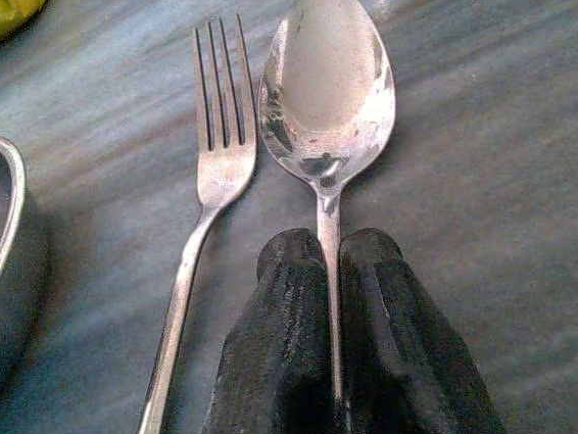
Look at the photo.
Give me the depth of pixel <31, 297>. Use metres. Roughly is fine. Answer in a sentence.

Pixel <31, 297> sits 0.13 m from the camera.

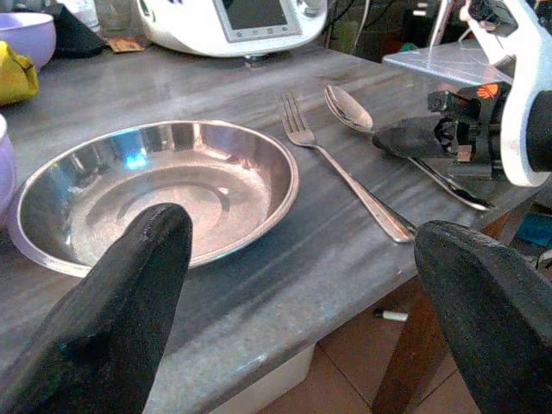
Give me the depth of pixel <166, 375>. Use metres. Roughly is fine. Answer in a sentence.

Pixel <166, 375> sits 0.15 m from the camera.

